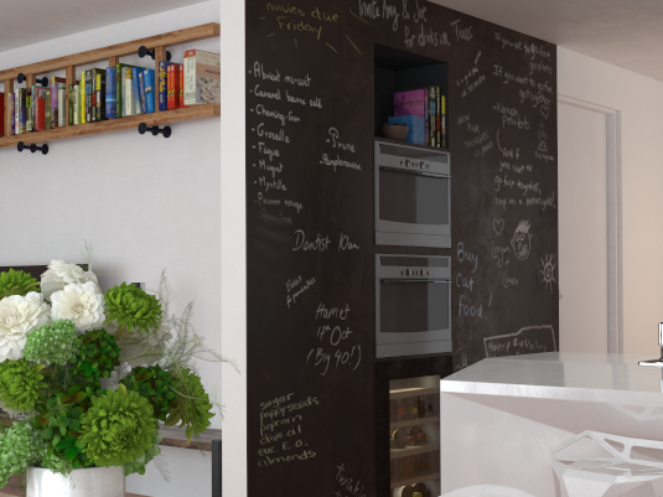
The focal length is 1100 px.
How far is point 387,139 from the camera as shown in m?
4.97

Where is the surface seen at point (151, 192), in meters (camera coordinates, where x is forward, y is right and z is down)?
(5.48, -0.89, -0.28)

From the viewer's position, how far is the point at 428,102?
528 cm

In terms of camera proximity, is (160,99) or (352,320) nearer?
(352,320)

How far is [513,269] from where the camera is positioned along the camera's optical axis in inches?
227

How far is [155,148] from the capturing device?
547 cm

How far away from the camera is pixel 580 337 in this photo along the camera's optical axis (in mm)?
6518

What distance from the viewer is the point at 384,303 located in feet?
16.1

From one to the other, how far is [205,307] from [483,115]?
1.72 m

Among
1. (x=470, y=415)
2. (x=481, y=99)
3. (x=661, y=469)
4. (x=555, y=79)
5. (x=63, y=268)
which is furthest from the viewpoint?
(x=555, y=79)

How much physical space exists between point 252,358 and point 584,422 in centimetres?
168

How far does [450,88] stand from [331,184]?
104cm

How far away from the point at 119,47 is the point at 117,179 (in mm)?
671

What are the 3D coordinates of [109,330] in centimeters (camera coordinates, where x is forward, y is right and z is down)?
(153, -31, 11)

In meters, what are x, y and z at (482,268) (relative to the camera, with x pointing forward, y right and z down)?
(5.54, 0.77, 0.10)

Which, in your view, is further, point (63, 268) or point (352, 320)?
point (352, 320)

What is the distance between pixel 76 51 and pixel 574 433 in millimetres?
3890

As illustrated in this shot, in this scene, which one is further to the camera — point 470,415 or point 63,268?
point 470,415

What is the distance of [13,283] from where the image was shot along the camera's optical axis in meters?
1.52

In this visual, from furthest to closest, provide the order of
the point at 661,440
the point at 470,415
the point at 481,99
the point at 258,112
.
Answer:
the point at 481,99, the point at 258,112, the point at 470,415, the point at 661,440

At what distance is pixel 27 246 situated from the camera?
243 inches

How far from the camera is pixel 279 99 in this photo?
175 inches

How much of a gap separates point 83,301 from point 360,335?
133 inches
